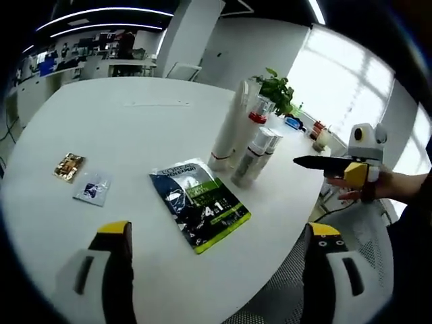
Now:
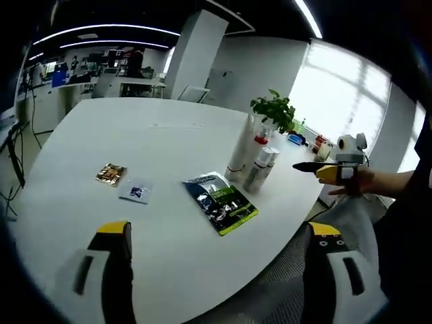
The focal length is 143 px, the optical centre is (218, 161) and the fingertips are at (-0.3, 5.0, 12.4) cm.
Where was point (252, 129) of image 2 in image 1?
[246, 102]
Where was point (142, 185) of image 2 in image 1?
[99, 180]
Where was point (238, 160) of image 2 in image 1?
[226, 144]
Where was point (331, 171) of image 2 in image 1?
[359, 172]
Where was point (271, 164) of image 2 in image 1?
[271, 150]
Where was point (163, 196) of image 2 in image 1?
[123, 194]
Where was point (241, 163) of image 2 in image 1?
[230, 147]
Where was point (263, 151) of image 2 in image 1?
[261, 133]
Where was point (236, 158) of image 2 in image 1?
[223, 141]
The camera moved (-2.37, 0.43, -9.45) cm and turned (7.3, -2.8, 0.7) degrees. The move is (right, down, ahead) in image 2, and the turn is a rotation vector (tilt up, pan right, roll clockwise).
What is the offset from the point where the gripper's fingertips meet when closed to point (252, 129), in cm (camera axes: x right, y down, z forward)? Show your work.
In image 1: (246, 102)
Lens distortion: small
Corrected for the turn = (246, 102) rotated by (-7.3, 2.8, -0.7) degrees = (251, 122)
Disparity in y = 122 - 129 = -7 px, too small to triangulate
Depth by eye ≈ 32.2 cm
Right of the camera ≈ 8.0 cm
Down from the camera ≈ -7.5 cm
Offset = (right, down, depth) - fingertips = (8.0, -7.5, 32.2) - (-0.3, 5.0, 12.4) = (8.3, -12.5, 19.8) cm
Between the fingers? no
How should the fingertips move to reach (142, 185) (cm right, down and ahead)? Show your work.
In image 1: (99, 180)
Lens distortion: too large to triangulate
Depth by eye ≈ 27.1 cm
Right of the camera ≈ -16.4 cm
Down from the camera ≈ 5.1 cm
Offset = (right, down, depth) - fingertips = (-16.4, 5.1, 27.1) - (-0.3, 5.0, 12.4) = (-16.1, 0.1, 14.7) cm
Between the fingers? no
